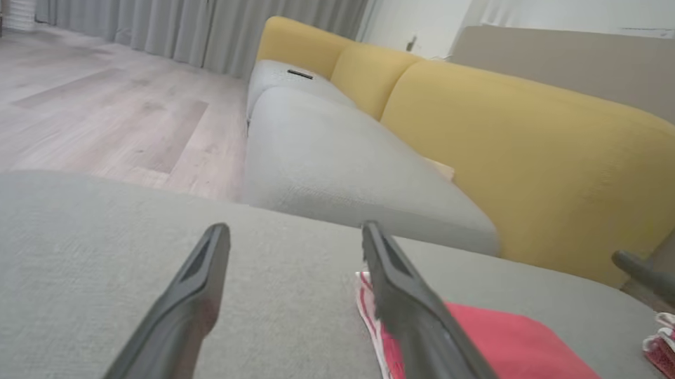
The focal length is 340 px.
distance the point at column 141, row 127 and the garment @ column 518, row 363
~1.651 meters

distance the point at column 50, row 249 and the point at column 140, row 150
~1.172 meters

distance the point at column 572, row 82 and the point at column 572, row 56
~0.102 meters

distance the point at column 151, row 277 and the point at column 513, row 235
~0.823 meters

